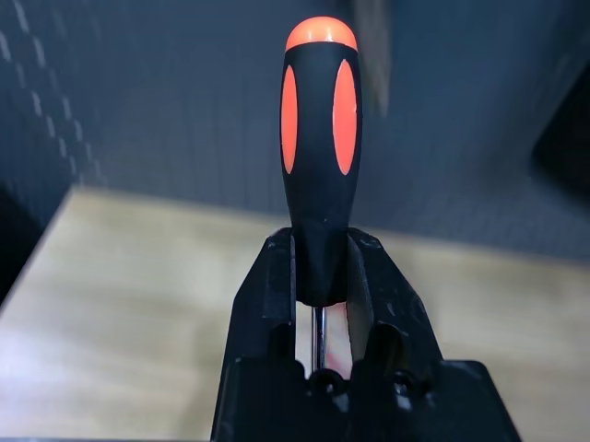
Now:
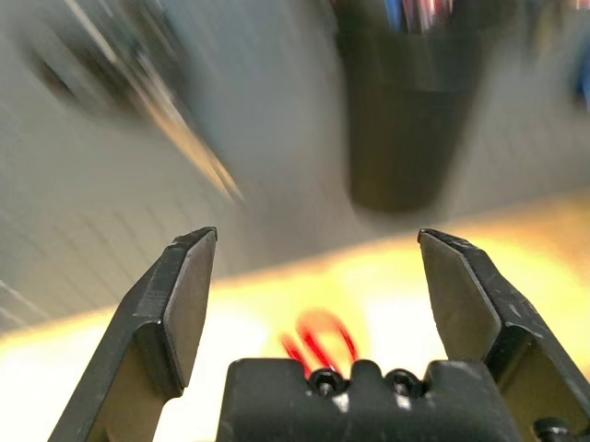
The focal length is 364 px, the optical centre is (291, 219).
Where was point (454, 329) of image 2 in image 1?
on the gripper
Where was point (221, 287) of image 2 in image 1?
hidden
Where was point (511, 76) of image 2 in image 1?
out of view
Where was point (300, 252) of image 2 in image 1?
[386, 234]
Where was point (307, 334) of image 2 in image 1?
hidden
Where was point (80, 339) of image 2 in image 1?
[146, 234]
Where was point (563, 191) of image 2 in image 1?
out of view
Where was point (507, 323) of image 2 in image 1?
on the gripper
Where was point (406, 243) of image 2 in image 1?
[497, 268]
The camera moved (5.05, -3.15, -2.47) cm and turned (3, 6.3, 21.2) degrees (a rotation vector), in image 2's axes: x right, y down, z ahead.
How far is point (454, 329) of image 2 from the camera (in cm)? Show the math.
Same point in image 1: it moves with the camera, so can't triangulate
Depth by eye ≈ 9.8 cm
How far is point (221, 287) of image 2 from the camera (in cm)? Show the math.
Same point in image 1: hidden, so can't triangulate
Depth by eye ≈ 41.3 cm
